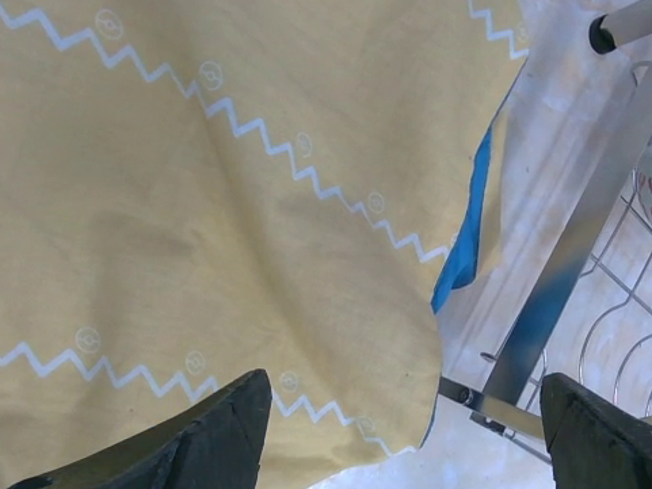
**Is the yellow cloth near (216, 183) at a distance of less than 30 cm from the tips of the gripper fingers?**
Yes

